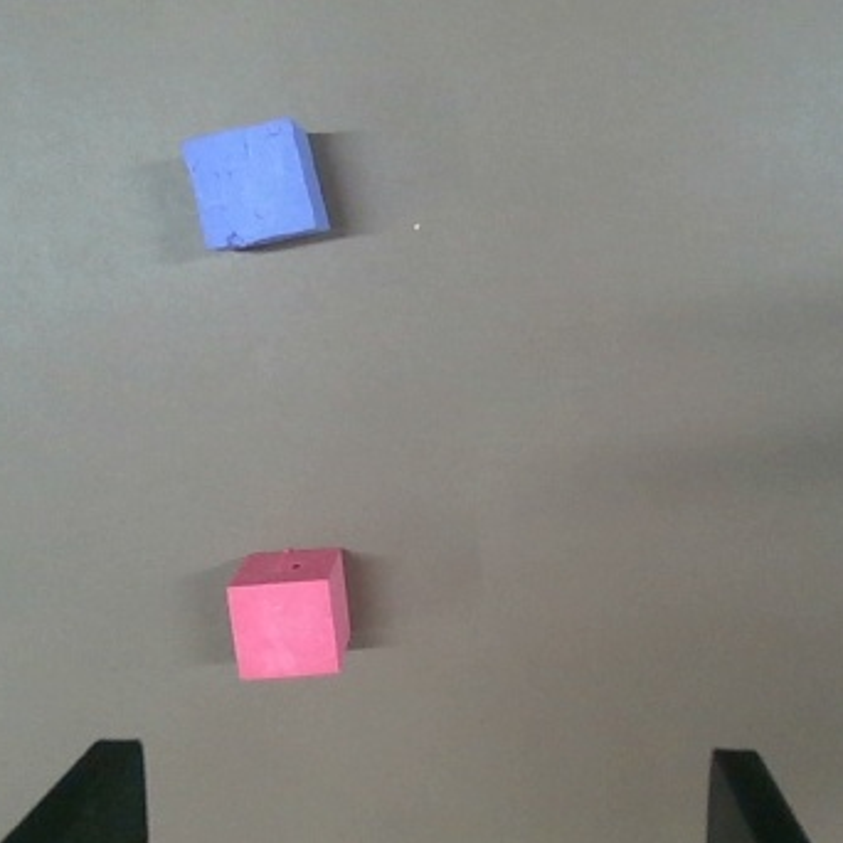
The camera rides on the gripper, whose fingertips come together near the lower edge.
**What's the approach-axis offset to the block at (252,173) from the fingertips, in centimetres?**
36.3 cm

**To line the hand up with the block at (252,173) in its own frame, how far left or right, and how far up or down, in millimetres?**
Left by 117 mm, then up by 175 mm

